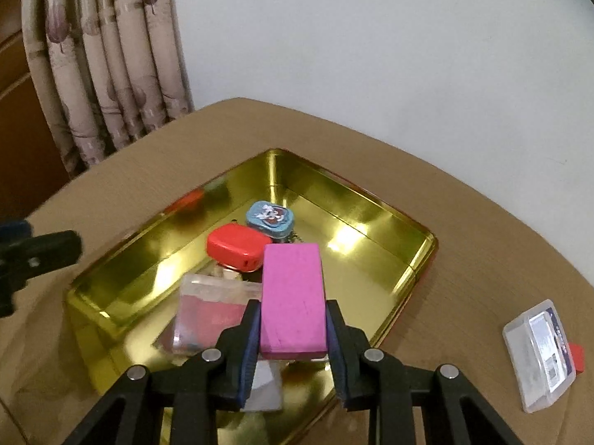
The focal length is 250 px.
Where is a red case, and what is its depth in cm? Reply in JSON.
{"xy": [236, 247], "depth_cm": 19.5}
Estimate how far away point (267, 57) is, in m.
0.40
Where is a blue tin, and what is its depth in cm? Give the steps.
Pixel: (270, 218)
Endpoints: (248, 210), (293, 230)
Apparent size = sqrt((293 - 248)^2 + (230 - 210)^2) = 49 px
Real size ≈ 4.4 cm
Depth = focal length * real size / apparent size = 250 * 4.4 / 49 = 22.4 cm
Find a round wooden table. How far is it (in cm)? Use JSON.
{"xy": [481, 243], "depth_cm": 23.3}
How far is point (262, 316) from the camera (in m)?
0.11
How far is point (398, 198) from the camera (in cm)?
28.0
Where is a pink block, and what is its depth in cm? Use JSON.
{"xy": [292, 296], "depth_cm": 11.9}
